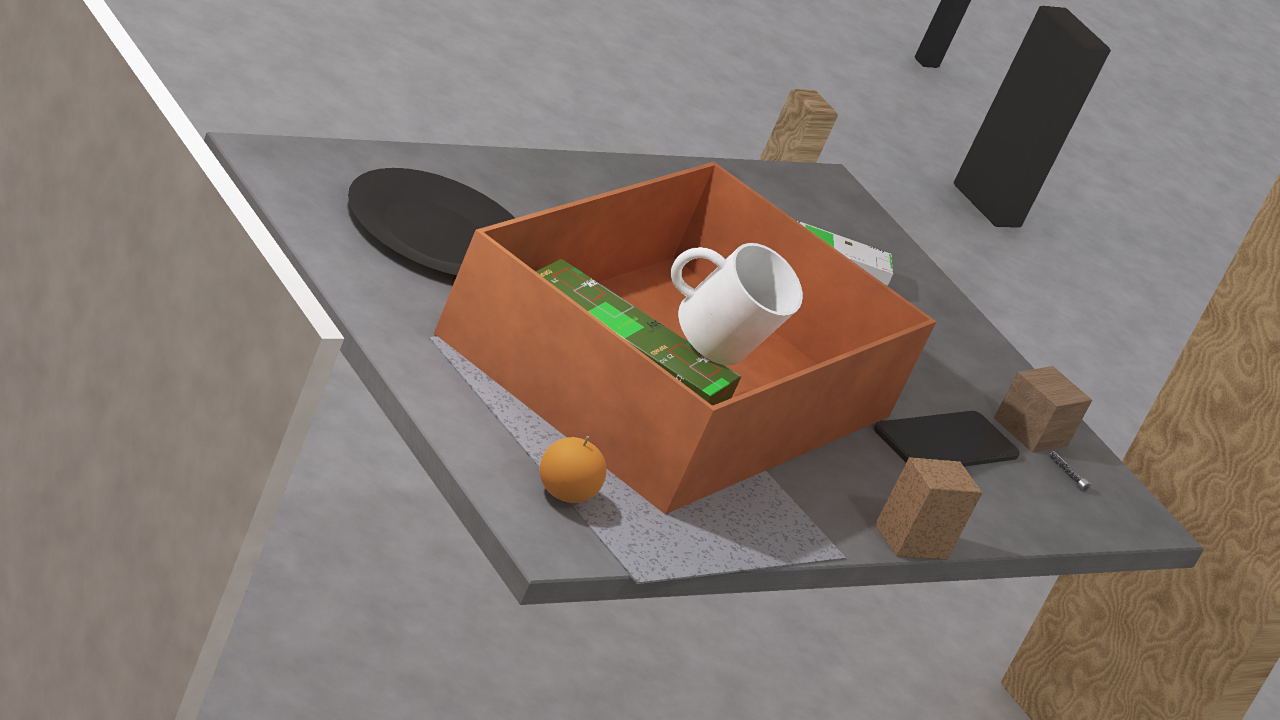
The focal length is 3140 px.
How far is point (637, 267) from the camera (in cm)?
325.2
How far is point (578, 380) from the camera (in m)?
2.908
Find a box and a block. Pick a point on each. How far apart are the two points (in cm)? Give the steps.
Box: pixel (928, 508), depth: about 295.4 cm
Block: pixel (1042, 409), depth: about 323.9 cm
Difference across the image: about 16.9 cm
Depth difference = 323.9 - 295.4 = 28.5 cm
Straight-line distance = sqrt(difference across the image^2 + depth difference^2) = sqrt(16.9^2 + 28.5^2) = 33.1 cm
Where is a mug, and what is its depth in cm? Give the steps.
Position in the image: (736, 301)
Edge pixels: (683, 332), (773, 251)
Apparent span = sqrt((773 - 683)^2 + (332 - 251)^2) = 121 px
Real span: about 11.6 cm
Distance from the camera = focal length * real span / apparent span = 3140 * 11.6 / 121 = 301.0 cm
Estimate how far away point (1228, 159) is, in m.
6.581
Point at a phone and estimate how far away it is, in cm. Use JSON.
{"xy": [948, 438], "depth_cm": 319.4}
